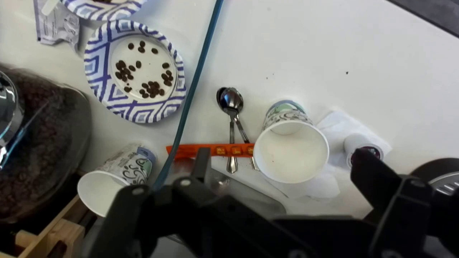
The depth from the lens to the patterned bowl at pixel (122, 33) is 36.8 centimeters.
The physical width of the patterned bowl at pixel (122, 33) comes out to 13.9 centimeters.
